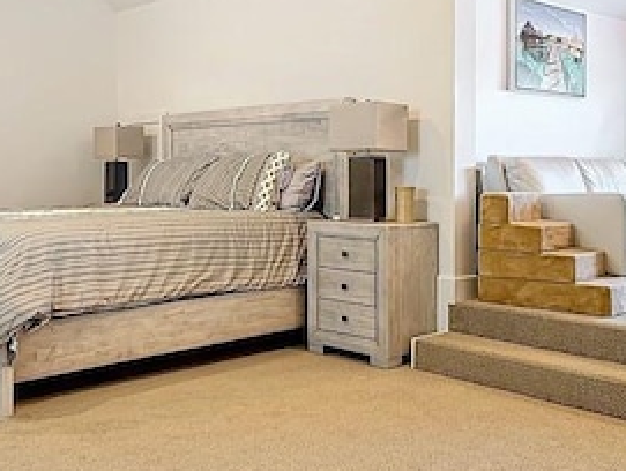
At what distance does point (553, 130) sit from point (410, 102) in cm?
194

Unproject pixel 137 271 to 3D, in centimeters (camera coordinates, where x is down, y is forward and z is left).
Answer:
(16, 382, 81)

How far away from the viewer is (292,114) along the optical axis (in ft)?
17.1

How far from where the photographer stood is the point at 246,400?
144 inches

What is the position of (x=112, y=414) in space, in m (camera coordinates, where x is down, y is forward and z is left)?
(0.73, 3.48, 0.83)

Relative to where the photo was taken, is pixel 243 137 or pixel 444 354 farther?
pixel 243 137

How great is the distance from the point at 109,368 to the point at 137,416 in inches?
35.3

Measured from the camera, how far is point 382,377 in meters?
4.05

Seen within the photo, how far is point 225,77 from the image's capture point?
5.89 m

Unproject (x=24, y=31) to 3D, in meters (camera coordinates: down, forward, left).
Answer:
(-1.59, 6.23, 2.24)

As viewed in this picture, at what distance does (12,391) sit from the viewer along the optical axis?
3521mm

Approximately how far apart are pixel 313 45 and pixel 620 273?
2318mm

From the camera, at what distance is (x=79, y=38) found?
21.6 feet

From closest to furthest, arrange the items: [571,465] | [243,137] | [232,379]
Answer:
[571,465], [232,379], [243,137]

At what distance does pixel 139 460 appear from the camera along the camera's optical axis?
9.63 feet

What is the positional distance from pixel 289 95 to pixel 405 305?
1.79 meters

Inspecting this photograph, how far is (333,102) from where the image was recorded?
4932 mm

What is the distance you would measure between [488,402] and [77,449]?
1710mm

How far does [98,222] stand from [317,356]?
1.41 meters

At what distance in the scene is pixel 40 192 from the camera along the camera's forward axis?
6424 millimetres

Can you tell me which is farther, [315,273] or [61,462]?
[315,273]

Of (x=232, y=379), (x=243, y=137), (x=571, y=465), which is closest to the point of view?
(x=571, y=465)

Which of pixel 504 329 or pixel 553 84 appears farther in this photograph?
pixel 553 84
